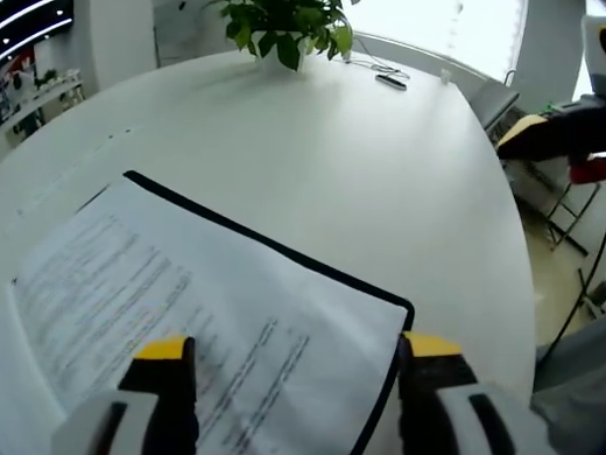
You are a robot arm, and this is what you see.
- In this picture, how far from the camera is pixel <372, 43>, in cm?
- Roughly 161.6 centimeters from the viewpoint.
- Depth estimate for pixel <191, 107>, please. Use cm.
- The camera is 37.1 centimeters from pixel <191, 107>.
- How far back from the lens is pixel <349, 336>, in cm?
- Around 12.6 centimeters.
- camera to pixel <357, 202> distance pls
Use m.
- That's 0.226 meters.
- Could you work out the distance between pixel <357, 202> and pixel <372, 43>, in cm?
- The distance is about 215.6 centimeters.
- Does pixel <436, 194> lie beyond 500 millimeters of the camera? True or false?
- false
